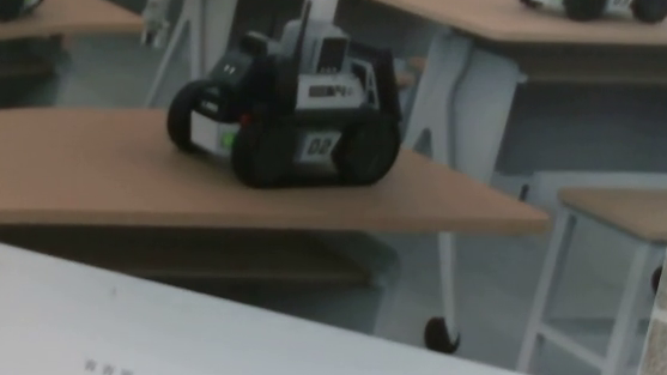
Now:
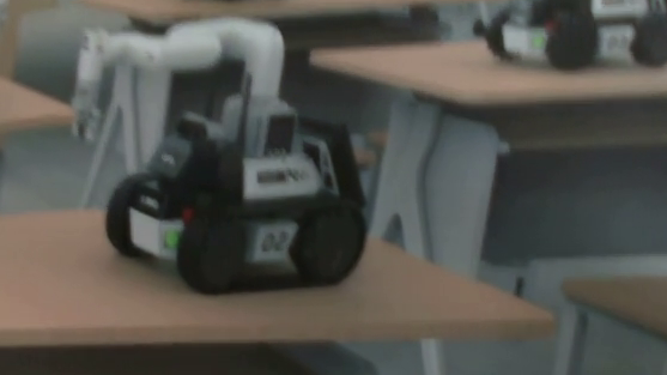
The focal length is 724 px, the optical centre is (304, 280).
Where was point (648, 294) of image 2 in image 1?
[627, 205]
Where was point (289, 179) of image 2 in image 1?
[337, 93]
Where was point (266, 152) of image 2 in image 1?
[319, 70]
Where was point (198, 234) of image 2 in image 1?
[252, 136]
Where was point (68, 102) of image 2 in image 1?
[139, 12]
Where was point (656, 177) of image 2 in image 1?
[643, 112]
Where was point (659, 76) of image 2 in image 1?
[652, 30]
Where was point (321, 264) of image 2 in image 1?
[359, 166]
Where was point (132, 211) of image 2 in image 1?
[193, 113]
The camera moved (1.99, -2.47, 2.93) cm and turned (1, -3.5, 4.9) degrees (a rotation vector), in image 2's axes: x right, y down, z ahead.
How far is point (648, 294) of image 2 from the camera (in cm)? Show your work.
Match in image 1: (627, 205)
Lens distortion: small
With the camera's turn undone = (627, 205) rotated by (-1, 3.5, -4.9) degrees = (673, 186)
Parallax in y = 186 − 294 = -108 px
Pixels from centre = 186 − 280 = -94 px
Depth = (focal length × move down − pixels from centre × move ahead) ÷ parallax = (724 × (-2.47) − (-94) × 2.93) ÷ (-108) = (-1788.28 − (-275.42)) ÷ (-108) = -1512.86 ÷ (-108) = 14.0 cm
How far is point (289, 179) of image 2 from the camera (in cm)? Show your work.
Match in image 1: (337, 93)
Lens distortion: small
With the camera's turn undone = (337, 93) rotated by (-1, 3.5, -4.9) degrees = (366, 102)
Parallax in x = 366 − 289 = 77 px
Pixels from centre = 366 − 304 = 62 px
Depth = (focal length × move right − pixels from centre × move ahead) ÷ parallax = (724 × 1.99 − 62 × 2.93) ÷ 77 = (1440.76 − 181.66) ÷ 77 = 1259.1 ÷ 77 = 16.4 cm
